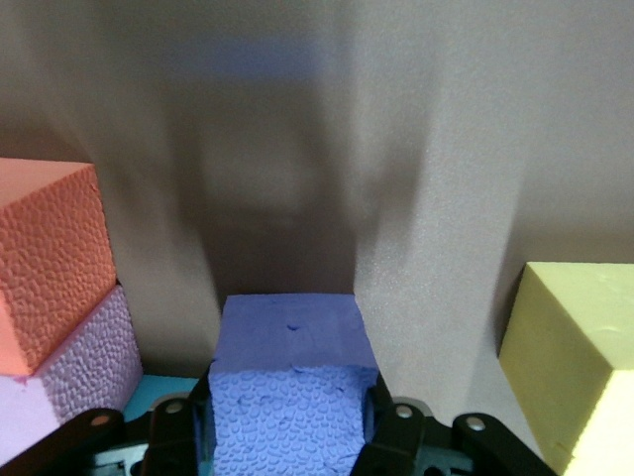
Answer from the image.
- the purple block near (289, 388) depth value: 126 mm
- farther item, pixel (513, 234) vs pixel (303, 370): pixel (513, 234)
- line length the purple block near (289, 388) to pixel (118, 357): 105 mm
- pixel (461, 443)/pixel (334, 144) farther from lens: pixel (334, 144)
- pixel (371, 85) distance from viewpoint: 137 mm
- camera distance difference pixel (118, 357) vs pixel (476, 422): 77 mm
